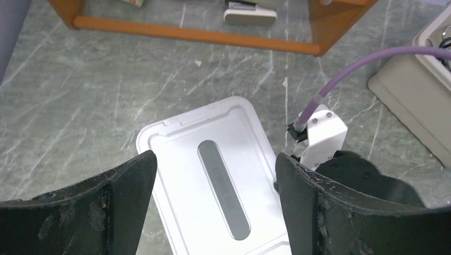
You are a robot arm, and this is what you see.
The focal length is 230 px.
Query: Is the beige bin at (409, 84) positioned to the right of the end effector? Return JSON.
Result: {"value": true}
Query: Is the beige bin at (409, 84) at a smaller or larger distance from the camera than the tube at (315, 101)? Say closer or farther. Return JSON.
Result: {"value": "farther"}
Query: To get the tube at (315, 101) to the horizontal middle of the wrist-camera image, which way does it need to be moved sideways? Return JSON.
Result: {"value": "left"}
